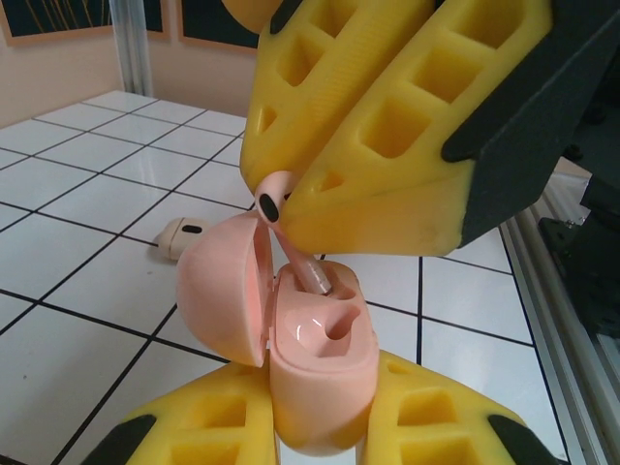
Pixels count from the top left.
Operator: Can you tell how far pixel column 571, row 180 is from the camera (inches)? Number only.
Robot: 25.5
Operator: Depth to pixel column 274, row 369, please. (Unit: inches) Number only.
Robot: 2.6
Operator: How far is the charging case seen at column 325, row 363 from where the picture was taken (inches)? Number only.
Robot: 2.5
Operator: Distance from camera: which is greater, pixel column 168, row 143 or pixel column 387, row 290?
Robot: pixel column 168, row 143
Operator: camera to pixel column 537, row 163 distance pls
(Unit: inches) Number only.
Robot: 2.8
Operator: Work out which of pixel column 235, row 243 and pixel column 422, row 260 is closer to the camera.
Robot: pixel column 235, row 243
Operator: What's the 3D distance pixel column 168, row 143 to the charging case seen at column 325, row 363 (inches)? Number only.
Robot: 22.5
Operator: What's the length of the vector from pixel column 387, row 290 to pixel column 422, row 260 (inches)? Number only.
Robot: 2.8
